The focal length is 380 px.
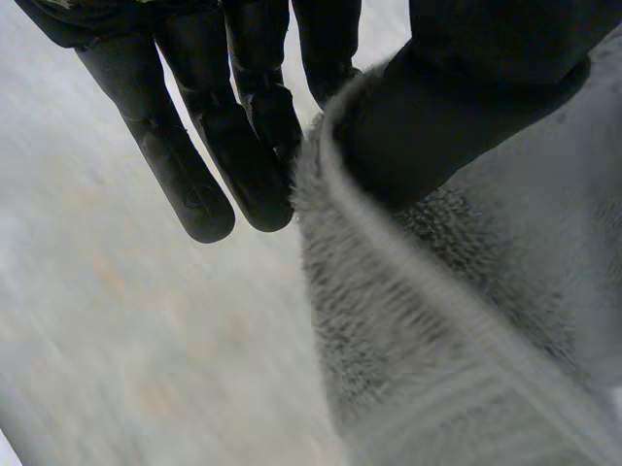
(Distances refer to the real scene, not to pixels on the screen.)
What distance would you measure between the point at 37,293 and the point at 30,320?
0.040 m

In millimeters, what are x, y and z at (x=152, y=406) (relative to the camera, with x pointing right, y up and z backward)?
(-220, -234, -521)

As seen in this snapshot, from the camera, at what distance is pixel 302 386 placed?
1.712ft

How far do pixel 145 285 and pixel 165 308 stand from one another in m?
0.048

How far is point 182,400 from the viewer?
52.2cm

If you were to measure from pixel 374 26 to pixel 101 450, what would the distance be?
79.9cm

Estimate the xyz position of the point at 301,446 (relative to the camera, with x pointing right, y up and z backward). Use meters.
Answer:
(-0.013, -0.278, -0.501)

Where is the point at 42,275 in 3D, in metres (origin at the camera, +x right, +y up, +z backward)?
(-0.413, -0.060, -0.580)

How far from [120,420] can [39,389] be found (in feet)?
0.420

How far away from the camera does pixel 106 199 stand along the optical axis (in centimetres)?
61.3

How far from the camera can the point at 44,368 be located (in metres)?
0.541

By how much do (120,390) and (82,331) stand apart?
10.6 centimetres

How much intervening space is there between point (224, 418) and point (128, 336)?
0.183 m

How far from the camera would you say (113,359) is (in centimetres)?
54.0

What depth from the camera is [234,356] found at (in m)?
0.536

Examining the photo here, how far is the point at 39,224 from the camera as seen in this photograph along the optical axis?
1.982 feet

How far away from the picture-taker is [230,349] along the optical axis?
53.9 cm

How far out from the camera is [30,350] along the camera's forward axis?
21.59 inches
